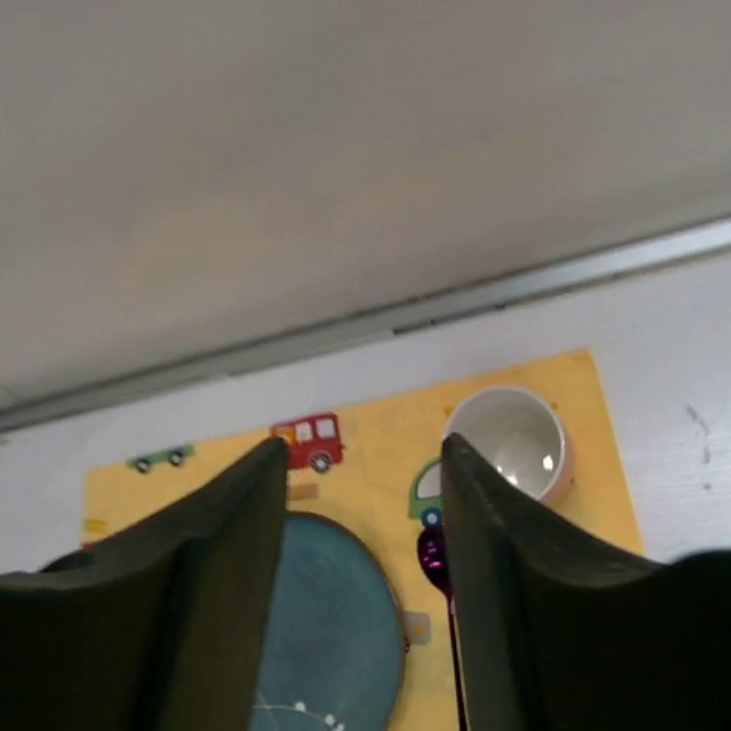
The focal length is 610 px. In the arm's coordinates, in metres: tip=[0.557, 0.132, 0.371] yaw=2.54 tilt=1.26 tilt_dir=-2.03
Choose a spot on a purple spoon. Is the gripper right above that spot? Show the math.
Purple spoon: pixel (431, 548)
Where the gripper would land: (570, 544)
Gap right in the image ≈ -0.102 m
Gap up in the image ≈ 0.000 m
Image right, in the arm's axes = (cos(yaw), sin(yaw)) = (cos(2.54), sin(2.54)) = (-0.824, 0.566)
Image up, in the arm's axes = (-sin(yaw), cos(yaw)) = (-0.566, -0.824)
Move = gap right * image right + gap up * image up = -0.102 * (-0.824, 0.566) + 0.000 * (-0.566, -0.824) = (0.084, -0.058) m
Goal = tip + move = (0.557, 0.132) + (0.084, -0.058) = (0.641, 0.074) m
Length of the move = sqrt(0.084^2 + (-0.058)^2) = 0.102 m
Lined up (within 0.02 m)? 0.102 >= 0.02, so no
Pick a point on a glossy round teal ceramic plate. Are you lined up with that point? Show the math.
Glossy round teal ceramic plate: pixel (331, 647)
Where the gripper would land: (570, 544)
Gap right in the image ≈ -0.196 m
Gap up in the image ≈ -0.074 m
Image right, in the arm's axes = (cos(yaw), sin(yaw)) = (cos(2.54), sin(2.54)) = (-0.824, 0.566)
Image up, in the arm's axes = (-sin(yaw), cos(yaw)) = (-0.566, -0.824)
Move = gap right * image right + gap up * image up = -0.196 * (-0.824, 0.566) + (-0.074) * (-0.566, -0.824) = (0.203, -0.050) m
Goal = tip + move = (0.557, 0.132) + (0.203, -0.050) = (0.760, 0.082) m
Length of the move = sqrt(0.203^2 + (-0.050)^2) = 0.209 m
Lined up (within 0.02 m)? 0.209 >= 0.02, so no
